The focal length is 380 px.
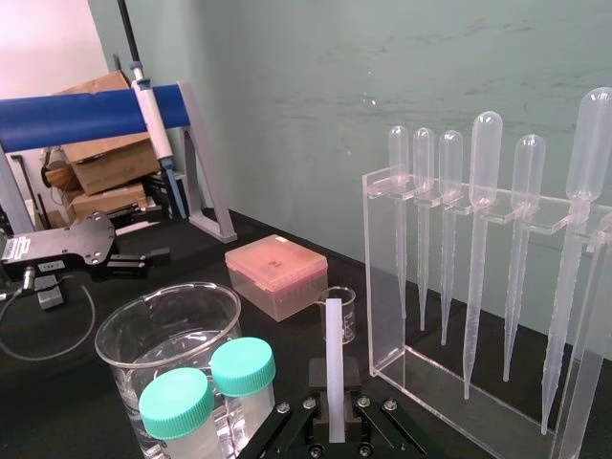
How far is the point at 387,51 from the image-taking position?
0.71m

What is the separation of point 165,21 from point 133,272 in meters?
1.42

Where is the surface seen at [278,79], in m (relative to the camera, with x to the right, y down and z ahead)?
(-0.083, -0.417, 1.005)

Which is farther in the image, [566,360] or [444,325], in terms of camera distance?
[566,360]

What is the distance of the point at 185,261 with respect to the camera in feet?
2.01

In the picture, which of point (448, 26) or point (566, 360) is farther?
point (448, 26)

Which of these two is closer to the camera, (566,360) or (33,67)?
(566,360)

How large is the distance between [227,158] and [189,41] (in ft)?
1.40

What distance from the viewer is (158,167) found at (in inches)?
71.88

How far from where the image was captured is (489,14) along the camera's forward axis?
0.56 m

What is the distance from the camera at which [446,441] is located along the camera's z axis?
27.6cm

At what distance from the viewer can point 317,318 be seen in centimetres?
43.7

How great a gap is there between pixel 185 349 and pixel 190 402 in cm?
10.1

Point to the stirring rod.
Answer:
(334, 350)

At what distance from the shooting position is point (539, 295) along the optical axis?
0.63m

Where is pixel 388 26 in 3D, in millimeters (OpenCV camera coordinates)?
(146, -389, 694)

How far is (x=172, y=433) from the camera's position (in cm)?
17.3

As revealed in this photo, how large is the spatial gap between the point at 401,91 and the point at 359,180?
23.3 centimetres
